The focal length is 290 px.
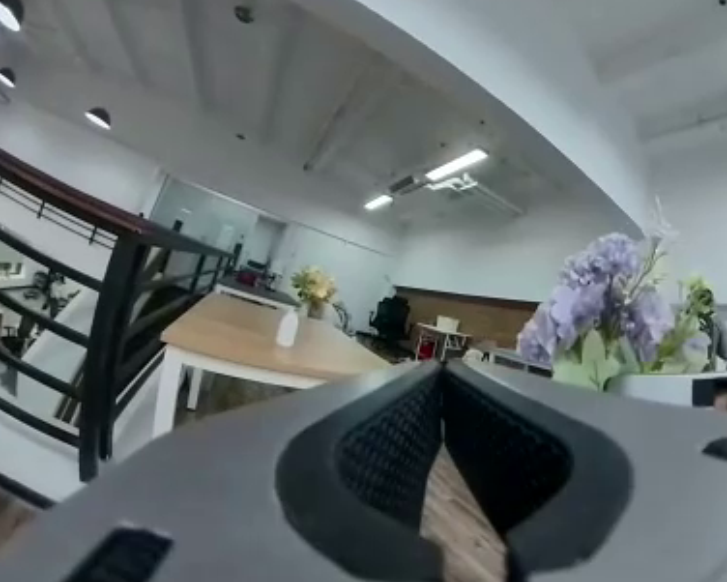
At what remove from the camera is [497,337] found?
4.153 m

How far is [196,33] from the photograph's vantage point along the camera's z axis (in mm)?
2969

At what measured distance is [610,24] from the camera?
1.157m

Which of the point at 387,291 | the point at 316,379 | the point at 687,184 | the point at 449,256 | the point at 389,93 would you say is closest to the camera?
the point at 316,379

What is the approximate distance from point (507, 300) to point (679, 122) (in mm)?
3282

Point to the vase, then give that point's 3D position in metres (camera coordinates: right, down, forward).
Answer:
(287, 327), at (-0.277, 0.136, 1.098)

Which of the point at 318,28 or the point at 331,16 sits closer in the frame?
the point at 331,16

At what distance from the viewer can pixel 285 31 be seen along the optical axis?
2626mm

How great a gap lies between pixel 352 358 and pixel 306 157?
5.980 meters

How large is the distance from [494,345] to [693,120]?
12.638 ft

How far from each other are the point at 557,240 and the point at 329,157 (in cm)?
455.7

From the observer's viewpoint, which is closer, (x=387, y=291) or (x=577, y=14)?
(x=577, y=14)

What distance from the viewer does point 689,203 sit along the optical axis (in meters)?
1.687

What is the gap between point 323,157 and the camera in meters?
5.594

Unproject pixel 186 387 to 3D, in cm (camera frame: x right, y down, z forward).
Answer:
(-118.2, 67.2, 191.3)

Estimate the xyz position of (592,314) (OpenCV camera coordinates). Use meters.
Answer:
(0.170, 0.026, 0.181)

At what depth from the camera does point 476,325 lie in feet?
15.086

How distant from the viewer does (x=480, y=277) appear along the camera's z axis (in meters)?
4.645
